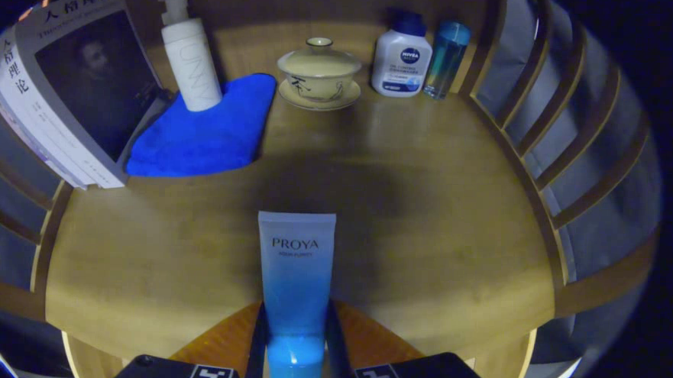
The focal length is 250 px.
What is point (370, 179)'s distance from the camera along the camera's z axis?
0.657 feet

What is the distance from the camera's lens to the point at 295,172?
198 mm

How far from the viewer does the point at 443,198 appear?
196mm

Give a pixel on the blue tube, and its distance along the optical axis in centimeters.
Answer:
(296, 287), 10.8 centimeters

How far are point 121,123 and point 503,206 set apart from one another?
0.390 meters

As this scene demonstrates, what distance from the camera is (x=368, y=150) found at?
0.719 ft

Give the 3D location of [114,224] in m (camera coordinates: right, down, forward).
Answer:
(-0.196, 0.033, 0.150)

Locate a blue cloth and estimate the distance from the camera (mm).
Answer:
(205, 130), 202 mm

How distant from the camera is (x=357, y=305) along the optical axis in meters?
0.140

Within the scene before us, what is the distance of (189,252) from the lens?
0.484 ft

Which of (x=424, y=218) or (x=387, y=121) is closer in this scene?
(x=424, y=218)

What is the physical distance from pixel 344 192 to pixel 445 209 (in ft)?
0.283

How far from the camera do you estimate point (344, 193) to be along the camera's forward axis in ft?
0.621

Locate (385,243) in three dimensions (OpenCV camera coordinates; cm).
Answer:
(3.5, 4.3, 16.7)

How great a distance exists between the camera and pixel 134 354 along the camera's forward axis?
88mm

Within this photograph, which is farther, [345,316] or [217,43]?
[217,43]

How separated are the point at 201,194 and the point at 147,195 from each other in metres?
0.059

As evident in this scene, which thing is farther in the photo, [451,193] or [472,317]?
[451,193]

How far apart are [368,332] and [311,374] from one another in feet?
0.163
